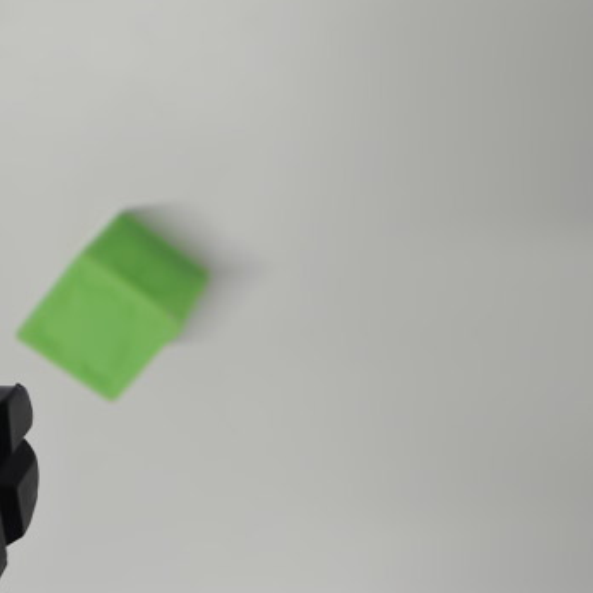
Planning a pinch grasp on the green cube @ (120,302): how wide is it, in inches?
3 inches
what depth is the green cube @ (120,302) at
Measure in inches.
15 inches
